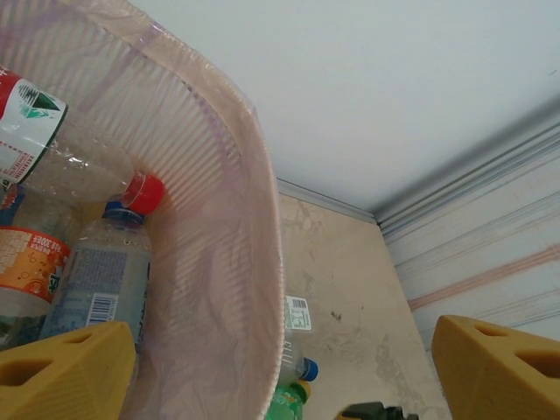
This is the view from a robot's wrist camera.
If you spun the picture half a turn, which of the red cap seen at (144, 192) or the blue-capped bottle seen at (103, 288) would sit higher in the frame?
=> the blue-capped bottle
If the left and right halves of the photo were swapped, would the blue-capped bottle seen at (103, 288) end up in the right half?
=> yes
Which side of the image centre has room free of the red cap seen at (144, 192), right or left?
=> right
